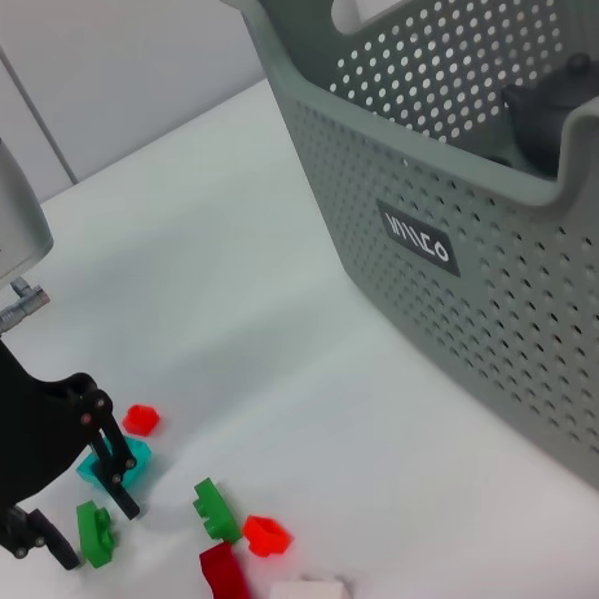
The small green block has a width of 1.7 cm.
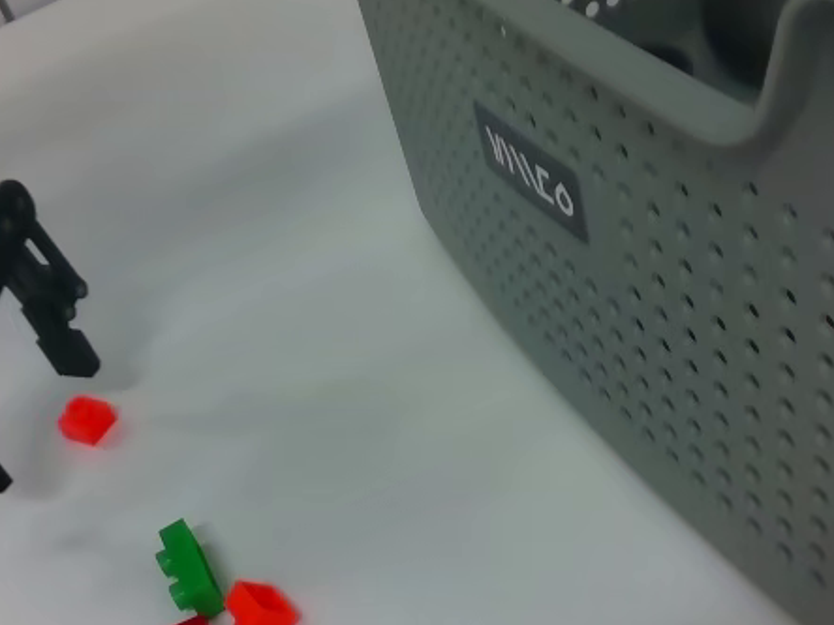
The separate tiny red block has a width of 1.9 cm.
